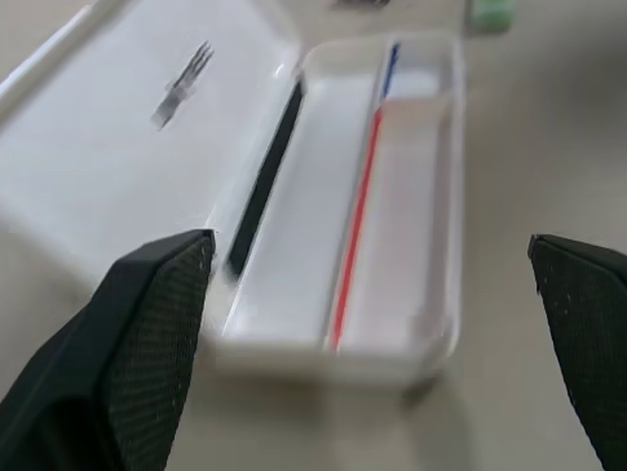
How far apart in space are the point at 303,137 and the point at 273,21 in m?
0.066

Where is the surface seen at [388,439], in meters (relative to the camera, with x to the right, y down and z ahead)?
(0.024, 0.064, 0.161)

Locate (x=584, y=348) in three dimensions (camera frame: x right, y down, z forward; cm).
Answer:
(4.4, 1.8, 8.0)

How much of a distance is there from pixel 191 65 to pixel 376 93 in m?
0.107

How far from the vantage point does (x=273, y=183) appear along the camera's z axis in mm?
248

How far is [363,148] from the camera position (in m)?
0.254

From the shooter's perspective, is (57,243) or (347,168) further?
(347,168)

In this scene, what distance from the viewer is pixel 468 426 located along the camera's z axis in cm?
15.6

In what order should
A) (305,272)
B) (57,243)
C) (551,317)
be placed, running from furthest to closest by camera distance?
(305,272)
(57,243)
(551,317)

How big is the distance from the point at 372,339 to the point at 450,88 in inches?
5.99

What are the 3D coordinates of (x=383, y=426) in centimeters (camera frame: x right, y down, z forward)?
(2.2, 6.1, 16.4)

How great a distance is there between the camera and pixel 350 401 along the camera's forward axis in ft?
0.565

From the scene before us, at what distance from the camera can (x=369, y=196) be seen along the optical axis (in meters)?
0.234

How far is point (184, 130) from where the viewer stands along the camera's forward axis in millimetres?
209

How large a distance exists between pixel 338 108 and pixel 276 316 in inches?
5.35

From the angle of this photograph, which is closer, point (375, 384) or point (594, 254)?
point (594, 254)

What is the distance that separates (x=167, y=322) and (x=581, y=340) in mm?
66

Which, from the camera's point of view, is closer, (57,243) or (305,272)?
(57,243)

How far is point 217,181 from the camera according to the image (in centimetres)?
21.9

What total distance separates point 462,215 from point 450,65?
0.111 meters

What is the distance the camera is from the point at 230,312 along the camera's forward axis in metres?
0.205

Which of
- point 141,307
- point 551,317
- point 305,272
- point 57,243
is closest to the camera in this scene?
point 141,307

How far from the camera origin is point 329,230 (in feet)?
0.734
